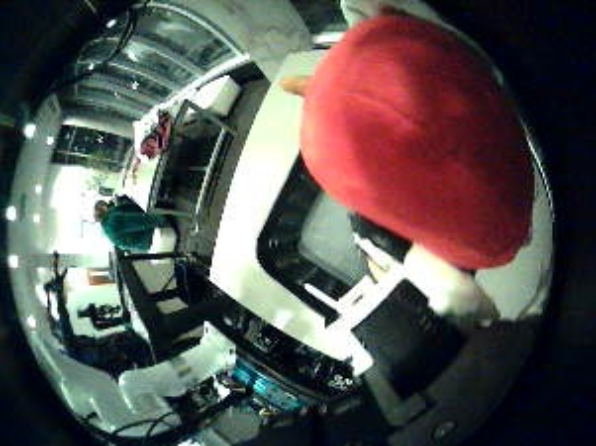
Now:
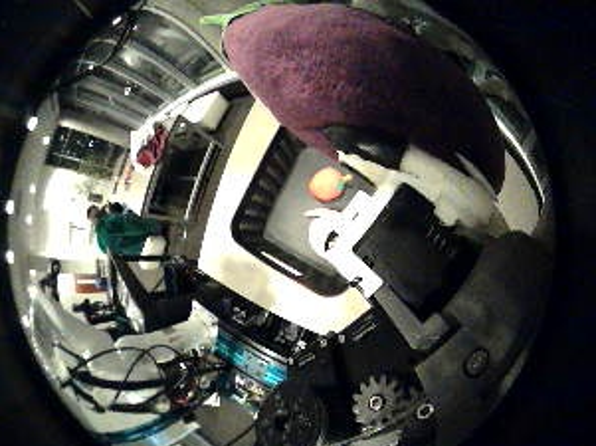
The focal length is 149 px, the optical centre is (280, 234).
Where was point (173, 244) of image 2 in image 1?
[184, 239]
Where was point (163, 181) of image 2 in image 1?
[171, 172]
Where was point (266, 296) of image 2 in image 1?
[294, 325]
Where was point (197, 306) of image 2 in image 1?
[210, 327]
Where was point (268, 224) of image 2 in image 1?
[303, 236]
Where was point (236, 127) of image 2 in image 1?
[251, 112]
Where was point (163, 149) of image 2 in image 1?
[168, 138]
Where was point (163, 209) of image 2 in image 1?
[172, 200]
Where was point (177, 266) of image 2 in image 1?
[188, 264]
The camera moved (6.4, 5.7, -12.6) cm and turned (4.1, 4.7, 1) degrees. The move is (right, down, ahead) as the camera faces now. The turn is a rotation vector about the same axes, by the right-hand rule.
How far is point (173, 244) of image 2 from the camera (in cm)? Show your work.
Match in image 1: (184, 239)
Lens distortion: too large to triangulate
Estimated depth ≈ 169.9 cm
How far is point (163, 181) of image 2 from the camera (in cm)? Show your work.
Match in image 1: (171, 172)
Lens distortion: too large to triangulate
Estimated depth ≈ 187.9 cm
